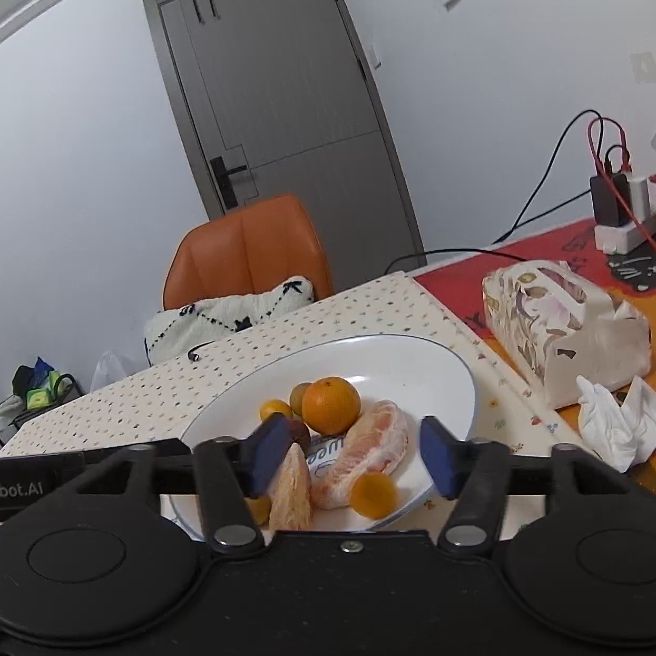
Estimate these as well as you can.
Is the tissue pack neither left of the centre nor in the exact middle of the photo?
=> yes
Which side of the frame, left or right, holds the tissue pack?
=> right
